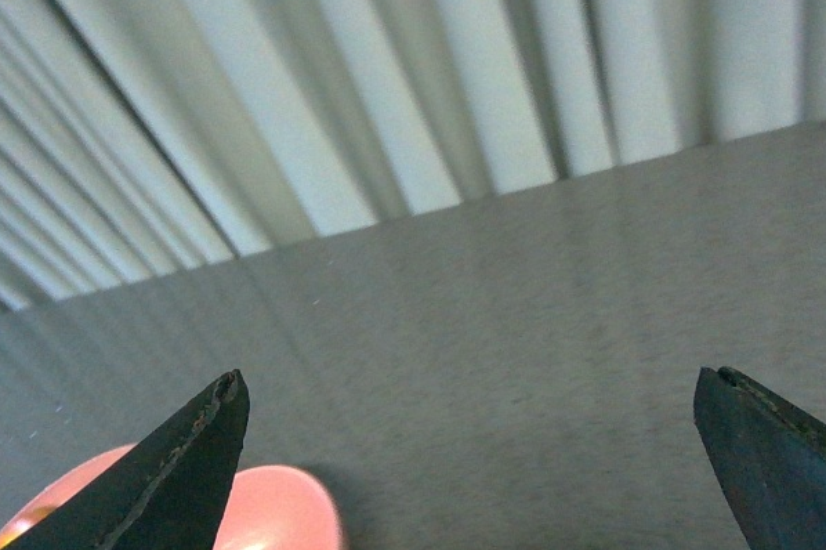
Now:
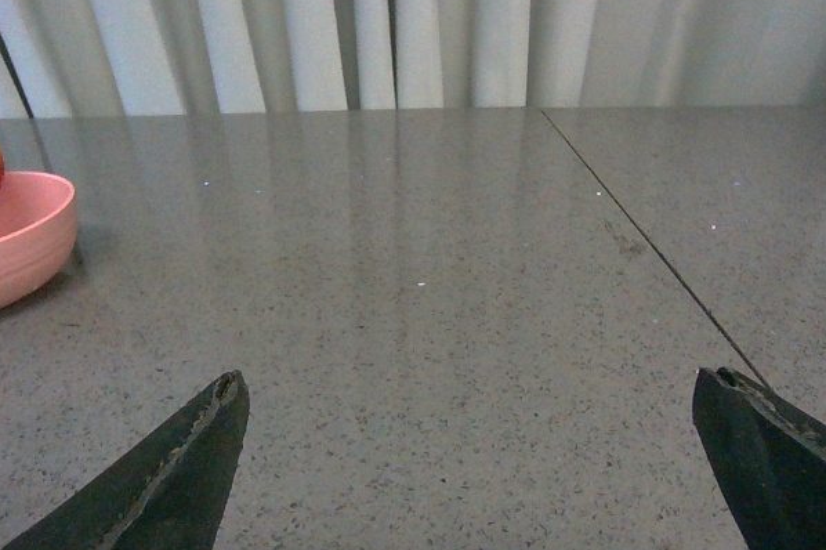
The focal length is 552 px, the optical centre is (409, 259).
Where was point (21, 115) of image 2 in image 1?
[227, 256]
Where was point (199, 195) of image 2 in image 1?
[435, 391]
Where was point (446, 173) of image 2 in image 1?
[742, 306]
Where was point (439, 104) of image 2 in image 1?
[675, 148]
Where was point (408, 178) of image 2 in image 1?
[689, 326]
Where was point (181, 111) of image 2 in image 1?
[372, 220]
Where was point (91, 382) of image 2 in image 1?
out of view
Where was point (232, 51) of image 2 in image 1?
[413, 149]
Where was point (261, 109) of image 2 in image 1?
[456, 201]
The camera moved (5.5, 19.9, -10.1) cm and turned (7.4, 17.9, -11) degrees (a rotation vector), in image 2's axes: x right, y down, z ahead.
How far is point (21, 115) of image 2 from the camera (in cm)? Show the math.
Match in image 1: (227, 256)
Lens distortion: small
With the camera's turn undone = (227, 256) rotated by (-7.4, -17.9, 11) degrees = (3, 274)
Disparity in y = 274 - 115 = 159 px
Pixels from centre = 274 - 259 = 15 px
Depth = (focal length * move down - pixels from centre * move ahead) / disparity = (552 * 19.9 - 15 * (-10.1)) / 159 = (10984.8 - (-151.5)) / 159 = 11136.3 / 159 = 70.0 cm
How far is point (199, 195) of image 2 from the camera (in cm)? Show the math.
Match in image 1: (435, 391)
Lens distortion: small
With the camera's turn undone = (435, 391) rotated by (-7.4, -17.9, 11) degrees = (221, 462)
Disparity in y = 462 - 195 = 267 px
Pixels from centre = 462 - 259 = 203 px
Depth = (focal length * move down - pixels from centre * move ahead) / disparity = (552 * 19.9 - 203 * (-10.1)) / 267 = (10984.8 - (-2050.3)) / 267 = 13035.1 / 267 = 48.8 cm
